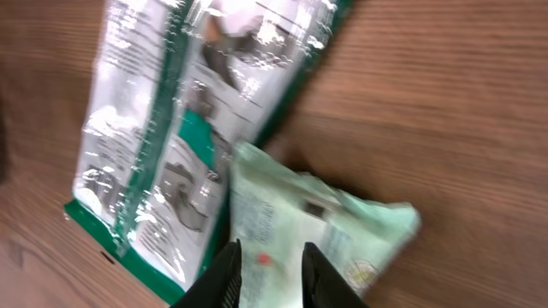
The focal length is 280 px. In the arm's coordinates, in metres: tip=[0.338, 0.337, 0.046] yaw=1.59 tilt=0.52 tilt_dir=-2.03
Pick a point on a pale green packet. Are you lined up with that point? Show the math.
Pale green packet: at (317, 224)
Where the gripper would land: (292, 231)
Gap right in the image ≈ 0.009 m
Gap up in the image ≈ 0.005 m
Image right, in the arm's axes = (cos(yaw), sin(yaw)) = (cos(1.59), sin(1.59)) = (-0.019, 1.000)
Image up, in the arm's axes = (-sin(yaw), cos(yaw)) = (-1.000, -0.019)
Move = gap right × image right + gap up × image up = 0.009 × (-0.019, 1.000) + 0.005 × (-1.000, -0.019) = (-0.005, 0.009) m
Target = tip + move = (0.338, 0.337) + (-0.005, 0.009) = (0.333, 0.346) m
Length of the move = √((-0.005)² + 0.009²) = 0.010 m
Lined up (within 0.02 m)? 0.010 < 0.02, so yes
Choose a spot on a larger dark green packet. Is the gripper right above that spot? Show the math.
Larger dark green packet: at (162, 146)
Where the gripper would land: (292, 231)
Gap right in the image ≈ -0.099 m
Gap up in the image ≈ 0.023 m
Image right, in the arm's axes = (cos(yaw), sin(yaw)) = (cos(1.59), sin(1.59)) = (-0.019, 1.000)
Image up, in the arm's axes = (-sin(yaw), cos(yaw)) = (-1.000, -0.019)
Move = gap right × image right + gap up × image up = -0.099 × (-0.019, 1.000) + 0.023 × (-1.000, -0.019) = (-0.021, -0.099) m
Target = tip + move = (0.338, 0.337) + (-0.021, -0.099) = (0.317, 0.238) m
Length of the move = √((-0.021)² + (-0.099)²) = 0.101 m
Lined up (within 0.02 m)? 0.101 ≥ 0.02, so no
